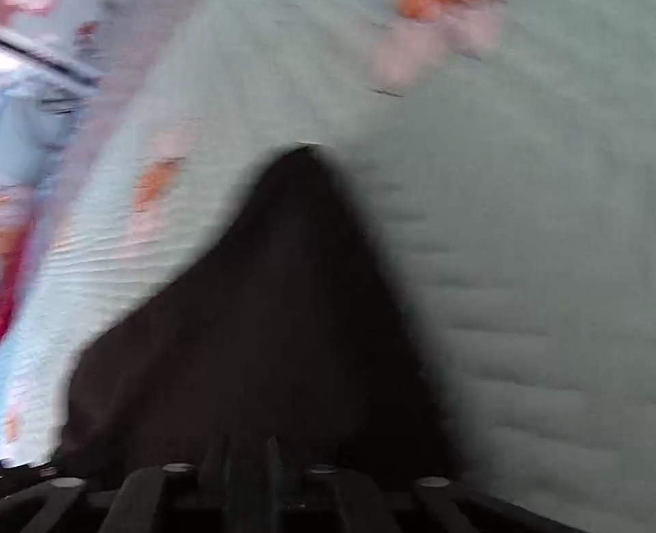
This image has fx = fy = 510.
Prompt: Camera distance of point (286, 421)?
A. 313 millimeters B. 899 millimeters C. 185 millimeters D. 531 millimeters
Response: C. 185 millimeters

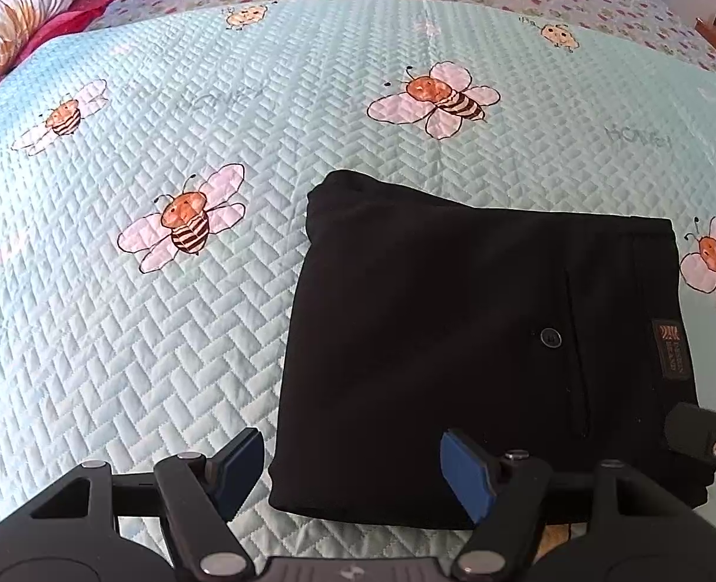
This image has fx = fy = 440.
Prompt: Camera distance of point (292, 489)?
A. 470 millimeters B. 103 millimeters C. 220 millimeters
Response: C. 220 millimeters

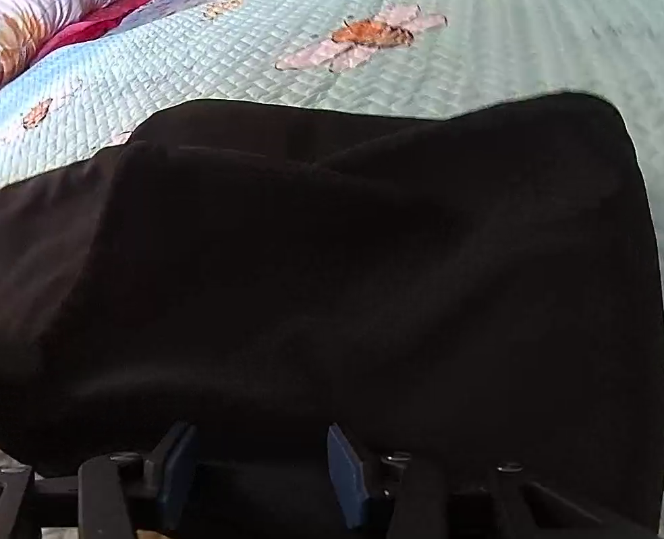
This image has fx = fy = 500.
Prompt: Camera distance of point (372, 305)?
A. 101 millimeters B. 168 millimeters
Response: B. 168 millimeters

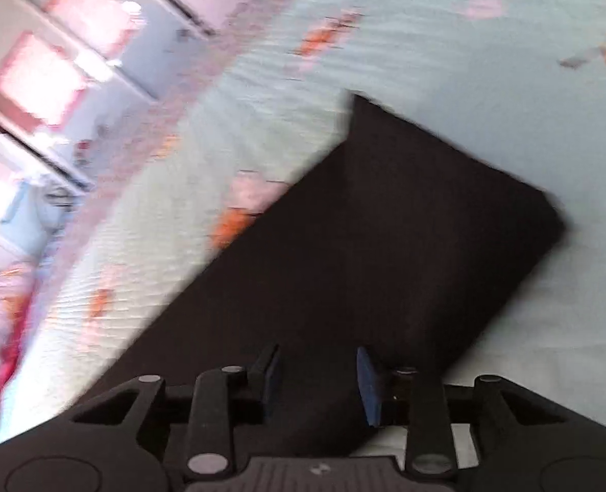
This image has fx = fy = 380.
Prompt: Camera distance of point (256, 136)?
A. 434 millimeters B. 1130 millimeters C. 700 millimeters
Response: A. 434 millimeters

